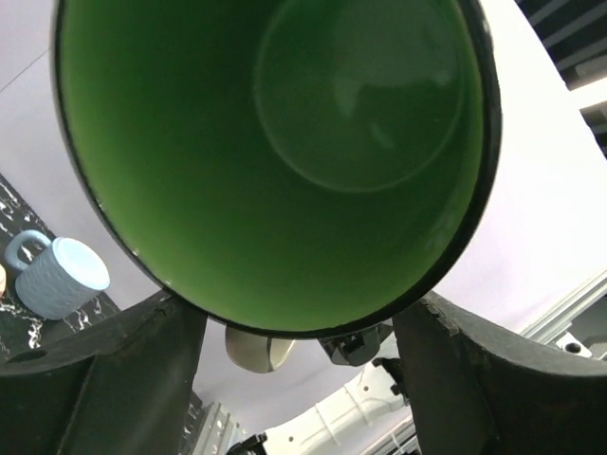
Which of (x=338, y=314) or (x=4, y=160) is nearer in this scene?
(x=338, y=314)

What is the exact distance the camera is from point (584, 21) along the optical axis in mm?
2319

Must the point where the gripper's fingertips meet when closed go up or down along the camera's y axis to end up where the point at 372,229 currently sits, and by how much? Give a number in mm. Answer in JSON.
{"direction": "up", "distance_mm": 18}

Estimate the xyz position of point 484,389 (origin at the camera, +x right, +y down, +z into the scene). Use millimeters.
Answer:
(32, 28, 71)

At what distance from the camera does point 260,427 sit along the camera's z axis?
84.8 cm

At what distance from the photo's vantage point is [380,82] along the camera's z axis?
13.6cm

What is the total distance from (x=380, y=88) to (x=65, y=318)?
658mm

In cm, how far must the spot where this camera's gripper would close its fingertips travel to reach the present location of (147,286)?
73.7

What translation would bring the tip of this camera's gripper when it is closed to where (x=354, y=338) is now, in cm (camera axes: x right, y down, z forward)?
(4.6, 7.8, 20.7)

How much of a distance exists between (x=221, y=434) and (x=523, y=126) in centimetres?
84.3

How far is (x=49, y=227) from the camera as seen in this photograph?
800 millimetres

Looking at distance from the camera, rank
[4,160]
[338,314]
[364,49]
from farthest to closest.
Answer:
[4,160] → [364,49] → [338,314]

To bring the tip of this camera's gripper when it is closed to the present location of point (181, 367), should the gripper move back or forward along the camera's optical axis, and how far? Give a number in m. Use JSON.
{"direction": "back", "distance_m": 0.034}

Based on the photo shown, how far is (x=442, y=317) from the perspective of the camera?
99mm

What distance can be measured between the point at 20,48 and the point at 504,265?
101.2cm

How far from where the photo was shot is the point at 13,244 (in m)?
0.590

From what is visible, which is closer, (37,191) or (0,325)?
(0,325)

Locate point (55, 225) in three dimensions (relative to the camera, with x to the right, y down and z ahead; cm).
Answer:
(-48.6, -0.5, 80.1)

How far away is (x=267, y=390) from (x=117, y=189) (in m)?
0.812

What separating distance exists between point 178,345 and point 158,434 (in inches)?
0.90

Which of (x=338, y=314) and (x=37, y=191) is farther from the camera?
(x=37, y=191)

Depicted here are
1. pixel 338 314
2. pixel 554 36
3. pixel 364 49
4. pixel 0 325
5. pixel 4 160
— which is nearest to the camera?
pixel 338 314

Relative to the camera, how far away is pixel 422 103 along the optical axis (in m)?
0.132

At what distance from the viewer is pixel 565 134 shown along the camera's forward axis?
82.0 cm

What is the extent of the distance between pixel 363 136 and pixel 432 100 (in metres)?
0.025

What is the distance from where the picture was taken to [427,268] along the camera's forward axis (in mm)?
82

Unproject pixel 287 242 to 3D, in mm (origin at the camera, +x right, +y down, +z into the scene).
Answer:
(-5, 5, 131)
